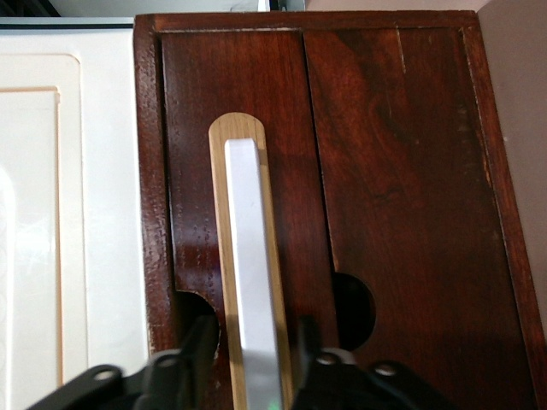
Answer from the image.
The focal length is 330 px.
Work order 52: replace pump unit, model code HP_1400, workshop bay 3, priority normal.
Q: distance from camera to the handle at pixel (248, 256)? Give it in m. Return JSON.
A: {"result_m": 0.133}
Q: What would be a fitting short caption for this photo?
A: Gripper facing a dark wooden cabinet
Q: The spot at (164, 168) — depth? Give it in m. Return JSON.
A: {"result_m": 0.166}
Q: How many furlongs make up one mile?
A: 8 furlongs
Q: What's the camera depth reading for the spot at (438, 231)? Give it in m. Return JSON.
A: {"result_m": 0.174}
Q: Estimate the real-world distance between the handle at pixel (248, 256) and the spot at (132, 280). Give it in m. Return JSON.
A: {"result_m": 0.066}
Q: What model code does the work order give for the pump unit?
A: The model code given is HP_1400.
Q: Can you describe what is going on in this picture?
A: A black gripper is in front of a dark reddish-brown wooden cabinet front, with a pale bar on a light wood strip standing out against it.
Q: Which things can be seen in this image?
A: There is a dark wooden cabinet with rounded cutouts, a light wood strip with a whitish bar on it, a white panel, a plain wall and black gripper fingers.
